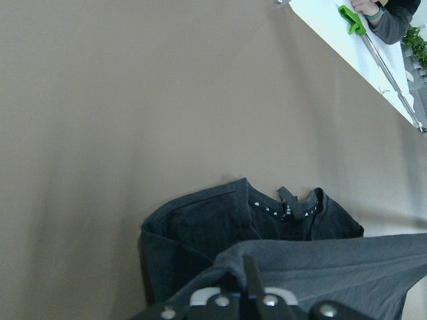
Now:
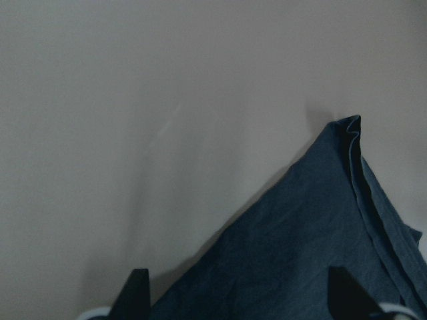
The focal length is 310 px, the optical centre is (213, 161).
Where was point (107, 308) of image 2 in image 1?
out of view
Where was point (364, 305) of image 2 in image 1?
on the gripper
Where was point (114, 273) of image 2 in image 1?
out of view
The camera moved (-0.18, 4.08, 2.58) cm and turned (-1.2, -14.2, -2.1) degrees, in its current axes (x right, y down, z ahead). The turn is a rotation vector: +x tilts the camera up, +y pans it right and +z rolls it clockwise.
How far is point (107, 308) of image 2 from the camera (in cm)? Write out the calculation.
Match in image 1: out of view, so can't triangulate
Depth by eye: about 17.8 cm
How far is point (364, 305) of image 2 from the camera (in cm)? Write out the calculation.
Match in image 1: it moves with the camera, so can't triangulate
Depth by eye: about 11.4 cm
